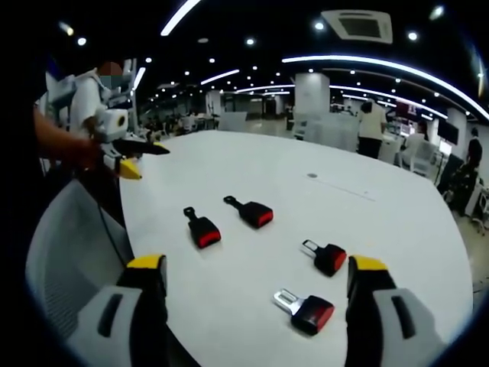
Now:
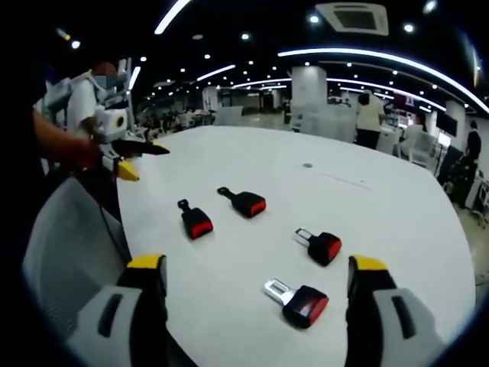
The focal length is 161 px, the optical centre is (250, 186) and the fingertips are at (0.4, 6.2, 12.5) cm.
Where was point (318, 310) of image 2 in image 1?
[325, 318]
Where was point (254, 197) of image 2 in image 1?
[262, 208]
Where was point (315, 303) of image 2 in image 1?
[323, 312]
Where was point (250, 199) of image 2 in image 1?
[258, 210]
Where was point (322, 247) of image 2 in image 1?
[328, 258]
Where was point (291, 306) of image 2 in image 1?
[300, 315]
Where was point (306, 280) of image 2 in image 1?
[313, 290]
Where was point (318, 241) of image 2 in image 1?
[324, 253]
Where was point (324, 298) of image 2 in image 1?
[330, 307]
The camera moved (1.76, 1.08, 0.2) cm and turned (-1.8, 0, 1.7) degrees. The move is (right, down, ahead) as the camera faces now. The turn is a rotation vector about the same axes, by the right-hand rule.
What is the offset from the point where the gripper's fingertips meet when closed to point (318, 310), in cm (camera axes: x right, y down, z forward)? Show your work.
Match in image 1: (325, 318)
Lens distortion: too large to triangulate
Depth by eye ~ 13.9 cm
Right of the camera ~ 8.3 cm
Down from the camera ~ 15.0 cm
From the fingertips = (right, down, depth) - fingertips = (8.3, 15.0, 13.9) - (0.4, 6.2, 12.5) = (7.9, 8.8, 1.4) cm
Between the fingers? no
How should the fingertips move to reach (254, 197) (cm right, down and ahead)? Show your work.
Match in image 1: (262, 208)
Lens distortion: small
Corrected for the turn = (262, 208) rotated by (1.8, 0, -1.7) degrees = (263, 203)
Disparity in x = 263 - 254 = 9 px, too small to triangulate
Depth by eye ~ 35.8 cm
Right of the camera = (x - centre x) * depth / focal length = (254 - 250) * 35.8 / 161 = 0.9 cm
Down from the camera = (y - centre y) * depth / focal length = (197 - 186) * 35.8 / 161 = 2.4 cm
From the fingertips = (right, down, depth) - fingertips = (0.9, 2.4, 35.8) - (0.4, 6.2, 12.5) = (0.5, -3.8, 23.3) cm
Between the fingers? no
